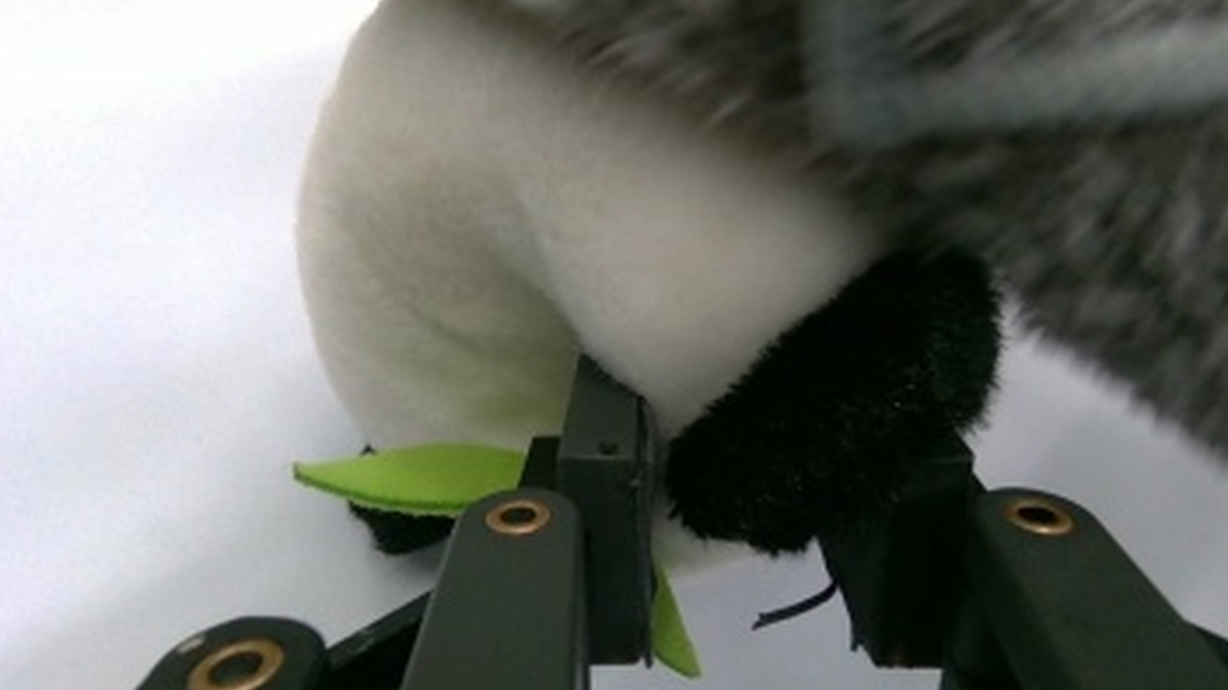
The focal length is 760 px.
Does the black furry limb come before or after the image centre in a right-to-left scan?
1. after
2. before
=> 2.
Of the green felt leaf and the black furry limb, how many sit further left in the photo than the black furry limb: one or none?
1. none
2. one
=> 2.
For a narrow frame that holds only half the photo, left or right, which half should go in so the green felt leaf is excluded?
1. left
2. right
=> 2.
